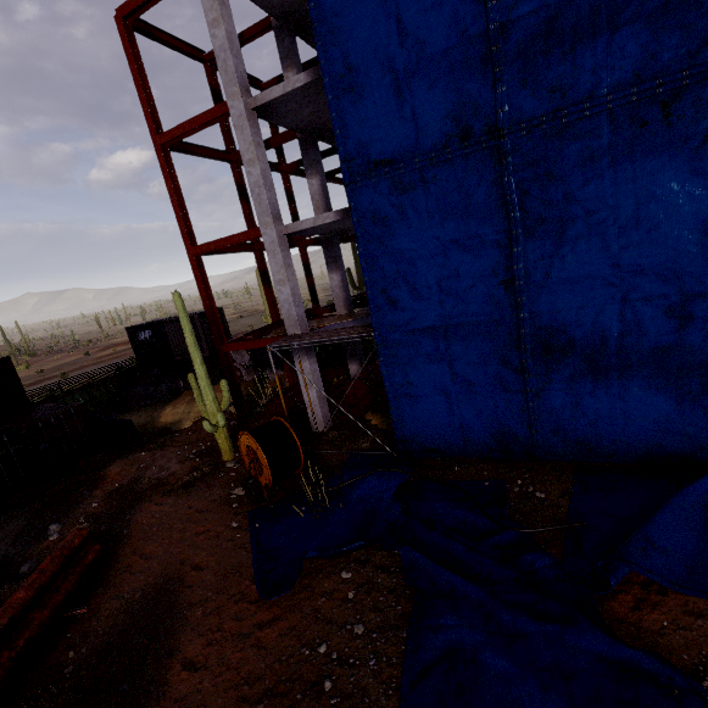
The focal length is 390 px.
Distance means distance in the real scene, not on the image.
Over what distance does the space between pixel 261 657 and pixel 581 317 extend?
9376 mm

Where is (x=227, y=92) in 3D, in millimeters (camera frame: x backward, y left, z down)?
(-12999, 4065, -8435)

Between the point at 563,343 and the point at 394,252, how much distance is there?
4.76 metres

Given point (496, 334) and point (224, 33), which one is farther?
point (224, 33)

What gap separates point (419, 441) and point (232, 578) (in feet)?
19.8

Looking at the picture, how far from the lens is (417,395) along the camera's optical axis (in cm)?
1122

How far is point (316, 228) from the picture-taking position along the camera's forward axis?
46.4ft

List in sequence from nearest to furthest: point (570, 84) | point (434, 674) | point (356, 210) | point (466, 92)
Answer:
point (434, 674), point (570, 84), point (466, 92), point (356, 210)

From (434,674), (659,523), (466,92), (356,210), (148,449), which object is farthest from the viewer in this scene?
(148,449)

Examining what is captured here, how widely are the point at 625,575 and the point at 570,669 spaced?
2026mm

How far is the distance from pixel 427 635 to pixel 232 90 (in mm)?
15490

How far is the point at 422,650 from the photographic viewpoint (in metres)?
5.91

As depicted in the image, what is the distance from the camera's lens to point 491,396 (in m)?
10.3

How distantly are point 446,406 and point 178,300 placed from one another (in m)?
9.47

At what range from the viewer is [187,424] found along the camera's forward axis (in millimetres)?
20091

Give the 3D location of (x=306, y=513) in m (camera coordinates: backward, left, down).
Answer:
(-10.21, 1.24, 4.22)

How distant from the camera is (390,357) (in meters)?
11.2

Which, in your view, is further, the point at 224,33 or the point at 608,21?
the point at 224,33

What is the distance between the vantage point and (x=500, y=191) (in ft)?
29.1

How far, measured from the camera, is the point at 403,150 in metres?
9.51

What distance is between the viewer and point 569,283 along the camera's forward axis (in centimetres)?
877

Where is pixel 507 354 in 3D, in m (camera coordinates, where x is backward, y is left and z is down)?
(-9.80, -3.92, 0.01)
